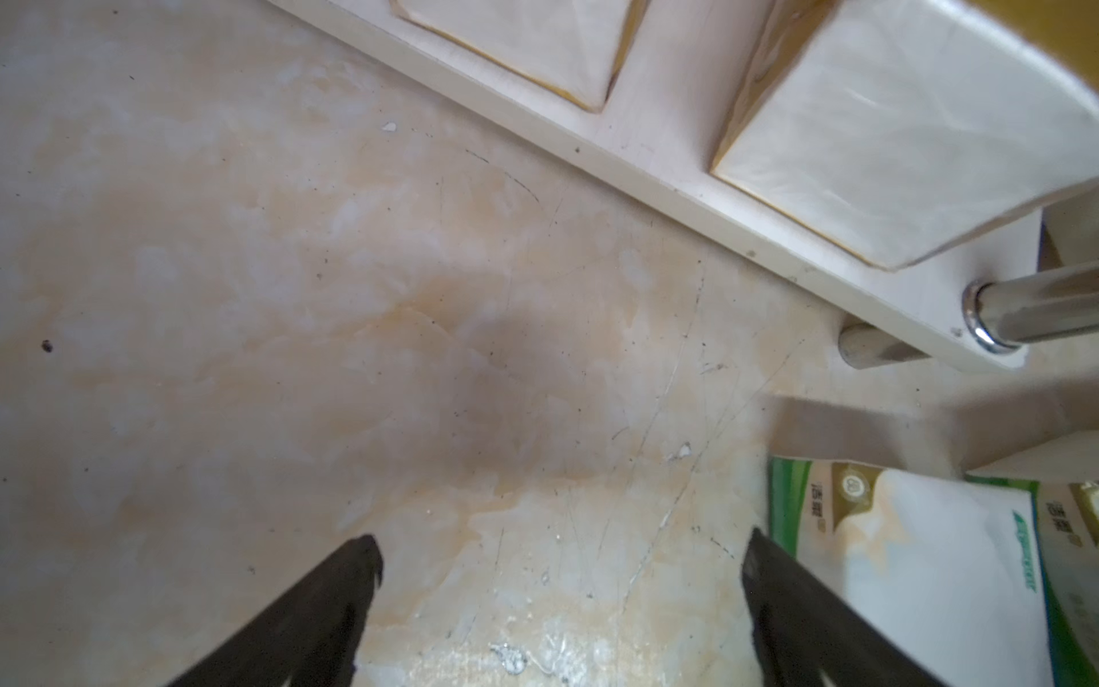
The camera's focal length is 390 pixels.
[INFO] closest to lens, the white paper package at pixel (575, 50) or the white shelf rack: the white paper package
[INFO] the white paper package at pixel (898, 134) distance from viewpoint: 109 mm
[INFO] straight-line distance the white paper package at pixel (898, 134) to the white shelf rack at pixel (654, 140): 75 mm
